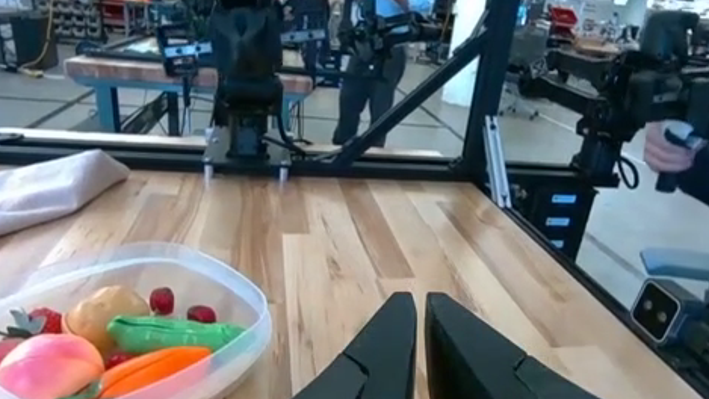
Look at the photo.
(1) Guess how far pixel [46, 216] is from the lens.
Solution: roughly 52.5 cm
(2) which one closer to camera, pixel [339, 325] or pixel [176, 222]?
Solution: pixel [339, 325]
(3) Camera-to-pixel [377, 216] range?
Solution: roughly 62.9 cm
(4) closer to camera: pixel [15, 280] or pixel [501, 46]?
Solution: pixel [15, 280]
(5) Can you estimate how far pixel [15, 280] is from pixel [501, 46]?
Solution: roughly 65.8 cm
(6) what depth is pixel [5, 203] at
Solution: roughly 53.3 cm
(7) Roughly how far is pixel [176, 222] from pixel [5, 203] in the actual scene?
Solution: roughly 17.0 cm
